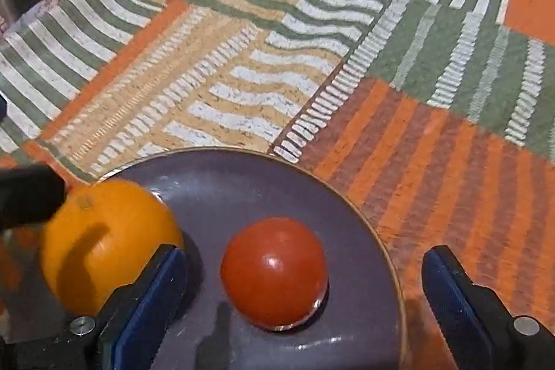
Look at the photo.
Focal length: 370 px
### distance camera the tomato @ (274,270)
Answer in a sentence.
In camera coordinates, the tomato @ (274,270) has a depth of 13.8 centimetres.

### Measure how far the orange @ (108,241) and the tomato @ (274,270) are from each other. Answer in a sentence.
The distance of the orange @ (108,241) from the tomato @ (274,270) is about 6.8 centimetres.

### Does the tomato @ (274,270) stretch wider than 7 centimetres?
no

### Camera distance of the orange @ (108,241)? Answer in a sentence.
The distance from the camera to the orange @ (108,241) is 13.0 centimetres.

